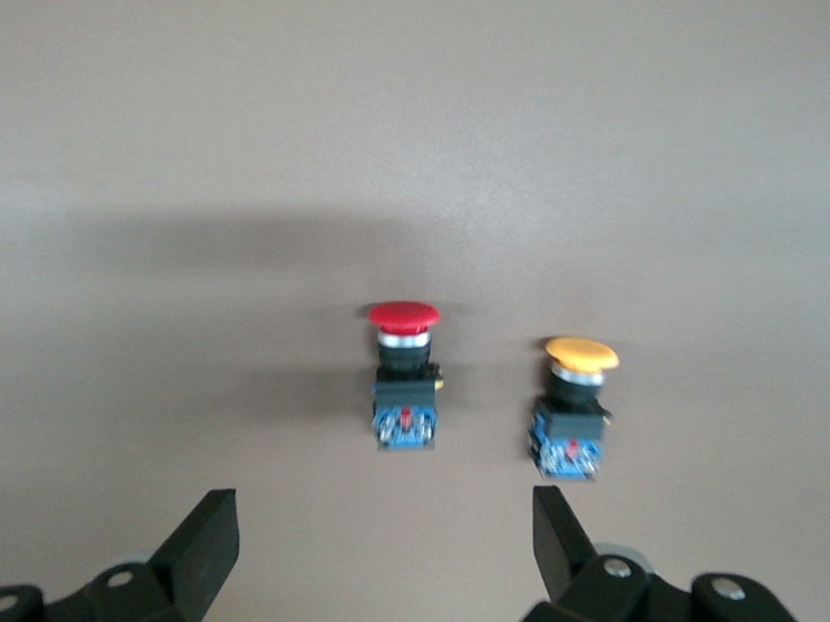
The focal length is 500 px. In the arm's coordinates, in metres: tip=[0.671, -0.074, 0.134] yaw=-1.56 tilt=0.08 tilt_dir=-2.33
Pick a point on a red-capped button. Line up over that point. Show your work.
Red-capped button: at (405, 316)
Where the gripper would land: (383, 388)
Error right in the image ≈ 0.012 m
Error up in the image ≈ 0.039 m
Image right, in the arm's axes = (cos(yaw), sin(yaw)) = (cos(-1.56), sin(-1.56)) = (0.011, -1.000)
Image up, in the arm's axes = (-sin(yaw), cos(yaw)) = (1.000, 0.011)
Move = error right · image right + error up · image up = 0.012 · (0.011, -1.000) + 0.039 · (1.000, 0.011) = (0.039, -0.012) m
Goal = tip + move = (0.671, -0.074) + (0.039, -0.012) = (0.710, -0.086) m
Length of the move = √(0.039² + (-0.012)²) = 0.041 m
Lined up before the move (within 0.02 m)? 0.041 ≥ 0.02, so no
